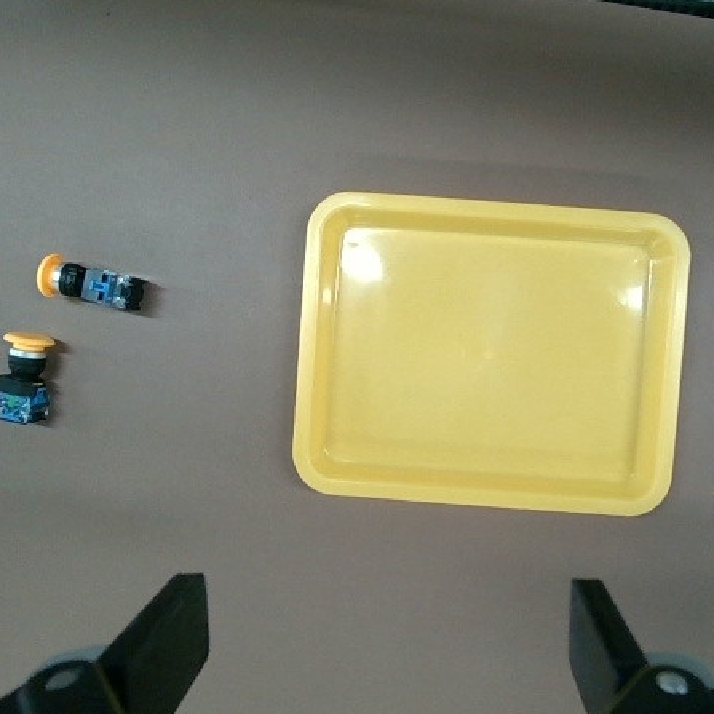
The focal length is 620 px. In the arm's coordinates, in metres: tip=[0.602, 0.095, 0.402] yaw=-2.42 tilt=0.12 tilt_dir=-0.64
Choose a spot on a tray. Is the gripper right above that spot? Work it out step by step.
Tray: pixel (492, 344)
Where the gripper would land: (430, 432)
Gap right in the picture ≈ 0.057 m
Gap up in the picture ≈ 0.080 m
Picture right, in the arm's axes = (cos(yaw), sin(yaw)) = (cos(-2.42), sin(-2.42)) = (-0.751, -0.661)
Picture up, in the arm's axes = (-sin(yaw), cos(yaw)) = (0.661, -0.751)
Move = gap right × picture right + gap up × picture up = 0.057 × (-0.751, -0.661) + 0.080 × (0.661, -0.751) = (0.010, -0.098) m
New position = tip + move = (0.602, 0.095) + (0.010, -0.098) = (0.612, -0.003) m
Length of the move = √(0.010² + (-0.098)²) = 0.099 m
Lined up (within 0.02 m)? 0.099 ≥ 0.02, so no
